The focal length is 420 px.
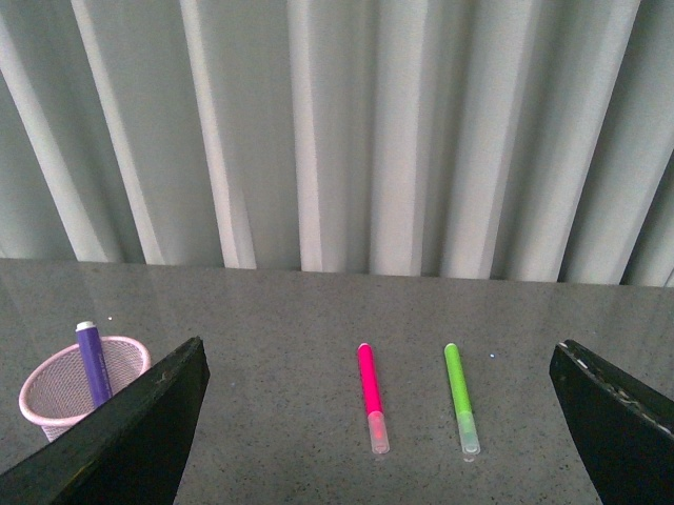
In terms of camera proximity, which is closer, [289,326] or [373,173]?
[289,326]

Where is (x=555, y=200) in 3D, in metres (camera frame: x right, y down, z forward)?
(0.294, -0.077, 0.563)

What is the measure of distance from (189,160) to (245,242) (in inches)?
5.79

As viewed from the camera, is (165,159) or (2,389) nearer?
(2,389)

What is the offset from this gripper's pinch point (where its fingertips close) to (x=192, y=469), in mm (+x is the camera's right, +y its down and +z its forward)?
(-136, 165, 267)

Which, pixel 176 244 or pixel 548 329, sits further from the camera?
pixel 176 244

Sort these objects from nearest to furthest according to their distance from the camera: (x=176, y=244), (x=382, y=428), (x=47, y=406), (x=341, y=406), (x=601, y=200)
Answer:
(x=47, y=406) → (x=382, y=428) → (x=341, y=406) → (x=601, y=200) → (x=176, y=244)

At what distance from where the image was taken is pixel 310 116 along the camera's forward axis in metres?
0.52

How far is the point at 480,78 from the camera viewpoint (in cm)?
50.6

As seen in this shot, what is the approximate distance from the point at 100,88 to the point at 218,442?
0.44 meters

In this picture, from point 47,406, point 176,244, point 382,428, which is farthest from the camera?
point 176,244

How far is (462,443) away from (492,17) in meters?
0.46

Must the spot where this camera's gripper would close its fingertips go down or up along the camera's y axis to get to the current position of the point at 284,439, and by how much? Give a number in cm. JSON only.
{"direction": "down", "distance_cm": 14.8}

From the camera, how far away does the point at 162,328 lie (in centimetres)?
53.7

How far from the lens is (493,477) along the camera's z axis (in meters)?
0.36

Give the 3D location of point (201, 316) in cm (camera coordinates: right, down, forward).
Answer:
(-18.1, 7.8, 55.7)

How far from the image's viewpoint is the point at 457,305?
57.5 centimetres

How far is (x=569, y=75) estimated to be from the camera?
50.2 cm

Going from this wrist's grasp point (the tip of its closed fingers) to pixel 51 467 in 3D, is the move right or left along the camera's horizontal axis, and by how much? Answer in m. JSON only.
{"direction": "left", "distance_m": 0.050}

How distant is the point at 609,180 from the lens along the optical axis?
1.823ft

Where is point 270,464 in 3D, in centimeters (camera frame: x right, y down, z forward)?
(-6.0, 18.4, 37.1)

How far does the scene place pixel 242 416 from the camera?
0.42 meters

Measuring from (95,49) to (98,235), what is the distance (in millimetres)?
285

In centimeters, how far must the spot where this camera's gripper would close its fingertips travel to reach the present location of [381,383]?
37.1

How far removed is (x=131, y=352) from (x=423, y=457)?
27.4 cm

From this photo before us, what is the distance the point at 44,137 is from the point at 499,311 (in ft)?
2.16

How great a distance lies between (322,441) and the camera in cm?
39.1
